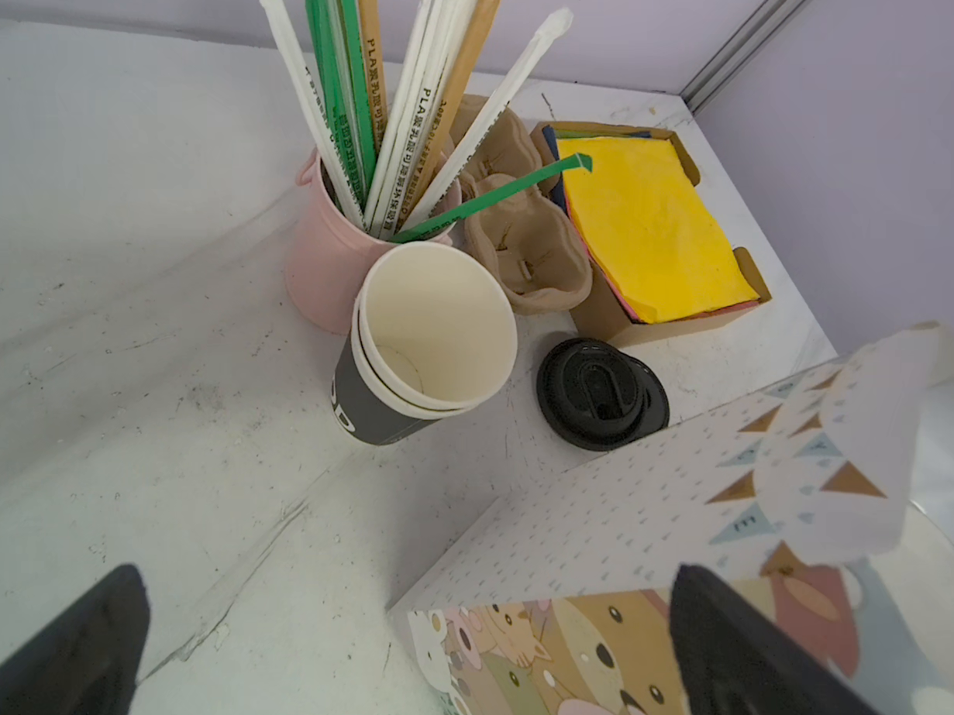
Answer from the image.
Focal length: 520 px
TCP approach distance the black lid	27.6 cm
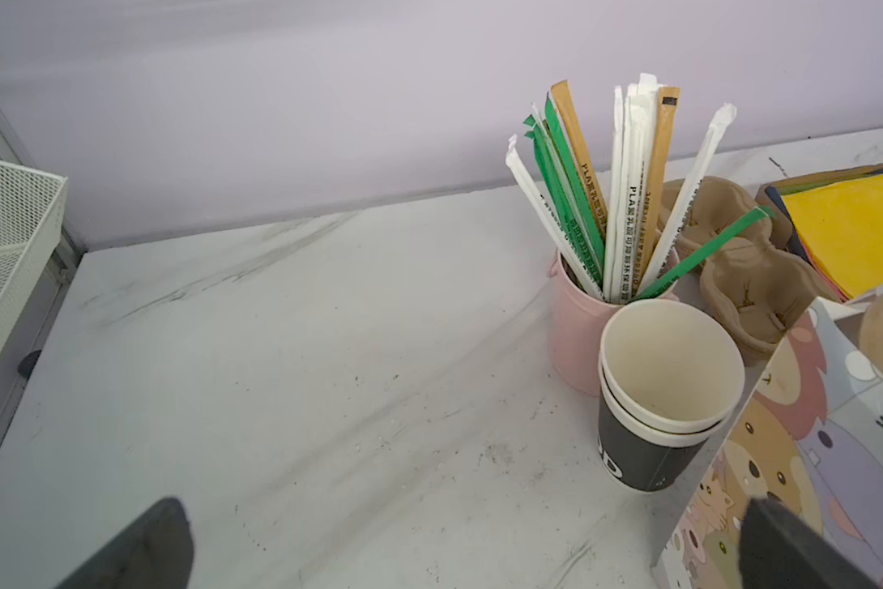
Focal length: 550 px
TCP approach distance the cartoon-print paper bag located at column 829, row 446	7.9 cm
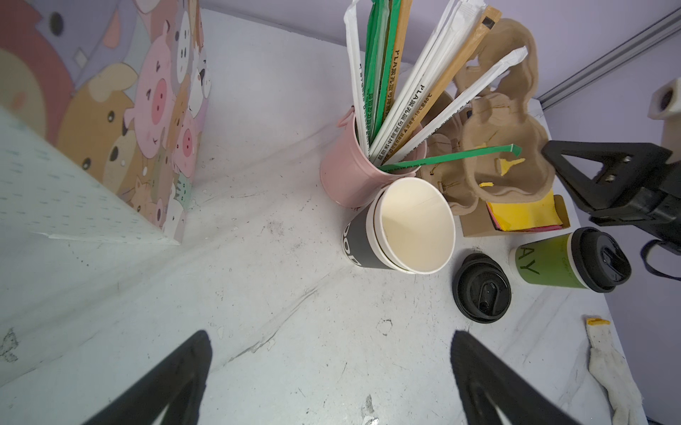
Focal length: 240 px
TCP approach distance the lid located at column 481, row 289	20.8 cm
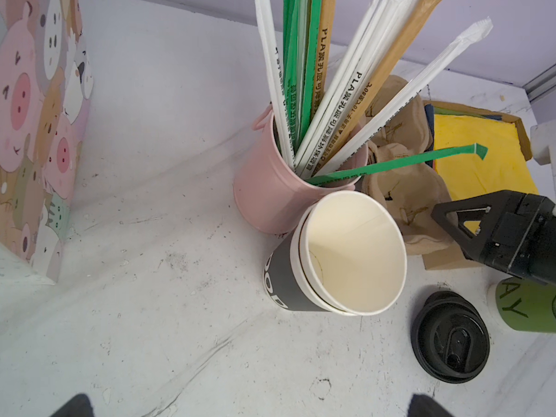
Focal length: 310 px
TCP approach distance the lid located at column 450, row 333	20.9 cm
